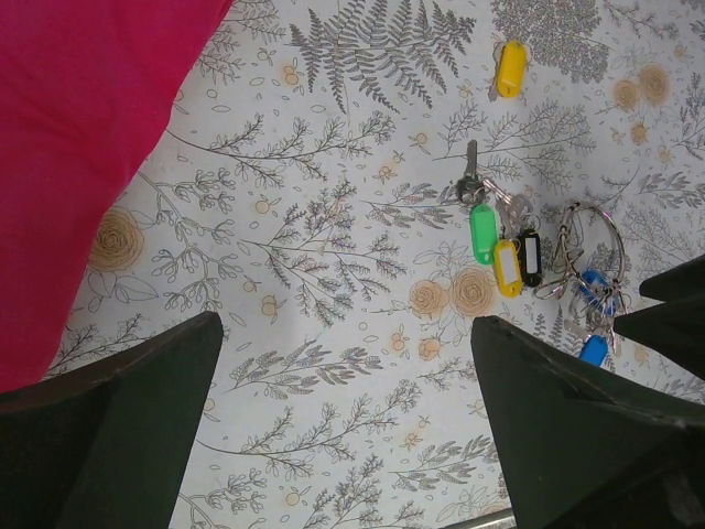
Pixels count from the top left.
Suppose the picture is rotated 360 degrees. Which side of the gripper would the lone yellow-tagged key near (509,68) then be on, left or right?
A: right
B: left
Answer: A
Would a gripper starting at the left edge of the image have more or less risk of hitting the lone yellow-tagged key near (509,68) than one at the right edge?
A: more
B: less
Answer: B
